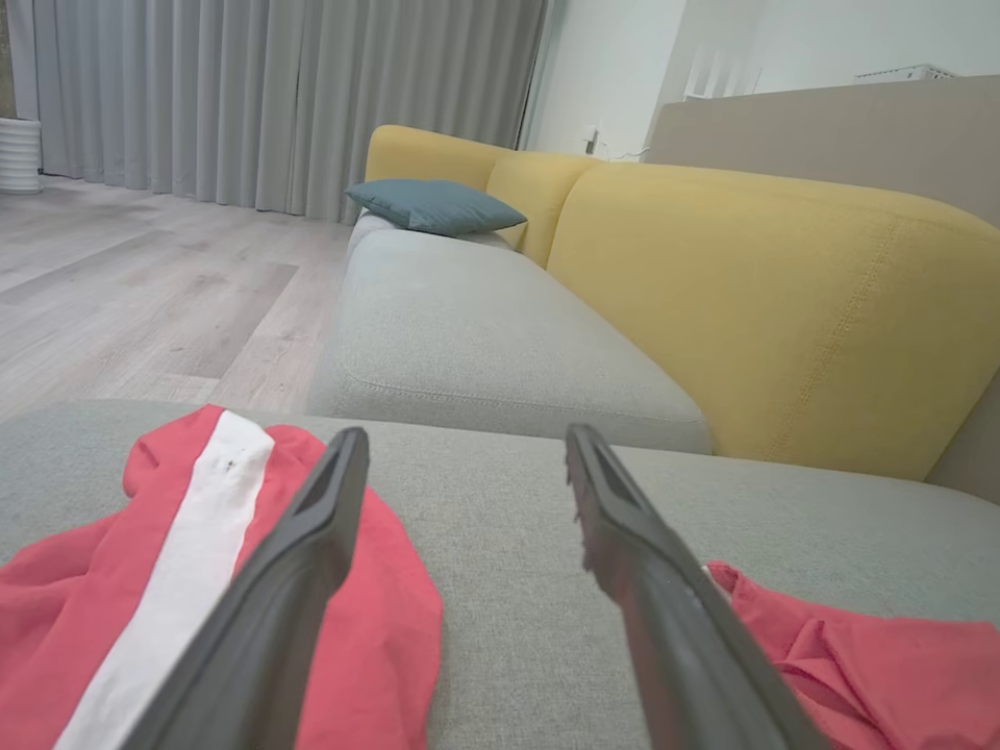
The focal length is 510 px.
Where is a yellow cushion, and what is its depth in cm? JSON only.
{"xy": [818, 298], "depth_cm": 63.5}
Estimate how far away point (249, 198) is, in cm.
343.5
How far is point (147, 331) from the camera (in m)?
1.39
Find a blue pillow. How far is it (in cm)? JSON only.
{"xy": [438, 206], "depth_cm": 164.3}
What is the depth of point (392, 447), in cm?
42.4
